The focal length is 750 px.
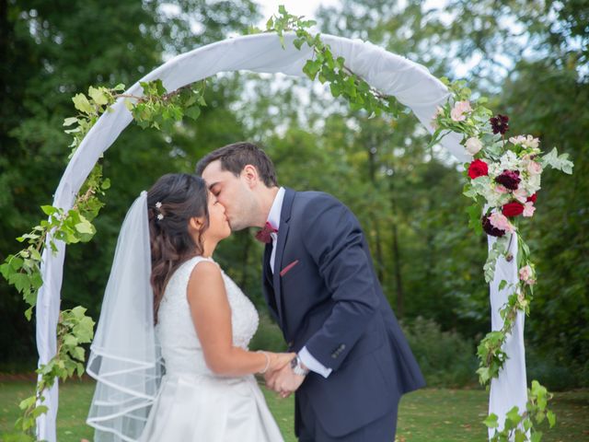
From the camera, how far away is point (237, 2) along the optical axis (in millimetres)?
13492

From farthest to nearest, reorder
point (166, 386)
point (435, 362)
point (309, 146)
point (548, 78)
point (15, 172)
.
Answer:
point (309, 146) → point (435, 362) → point (15, 172) → point (548, 78) → point (166, 386)

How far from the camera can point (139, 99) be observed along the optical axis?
12.0 feet

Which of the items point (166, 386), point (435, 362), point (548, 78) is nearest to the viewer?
point (166, 386)

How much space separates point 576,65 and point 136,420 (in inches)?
294

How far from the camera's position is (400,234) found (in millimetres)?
21812

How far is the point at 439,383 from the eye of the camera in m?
12.1

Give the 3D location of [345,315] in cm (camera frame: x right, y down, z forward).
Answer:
(22, 40, 318)

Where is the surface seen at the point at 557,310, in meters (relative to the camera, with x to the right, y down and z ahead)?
(3.39, 1.16, 9.66)

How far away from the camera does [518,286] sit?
3633 mm

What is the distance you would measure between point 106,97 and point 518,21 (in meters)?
7.43

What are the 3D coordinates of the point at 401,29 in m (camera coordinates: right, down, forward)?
(2.34, -4.19, 16.31)

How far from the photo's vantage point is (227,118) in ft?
48.4

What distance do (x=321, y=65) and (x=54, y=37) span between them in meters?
9.34

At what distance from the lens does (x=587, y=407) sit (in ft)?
27.8

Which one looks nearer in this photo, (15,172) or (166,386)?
(166,386)

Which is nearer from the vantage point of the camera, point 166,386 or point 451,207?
point 166,386

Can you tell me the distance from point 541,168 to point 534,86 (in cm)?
639

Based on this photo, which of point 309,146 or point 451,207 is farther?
point 309,146

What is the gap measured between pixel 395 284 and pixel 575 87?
13.4 meters

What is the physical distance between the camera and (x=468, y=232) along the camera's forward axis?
10883 millimetres

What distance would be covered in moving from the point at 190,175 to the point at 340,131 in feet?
57.3

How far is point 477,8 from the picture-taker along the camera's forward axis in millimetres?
10461
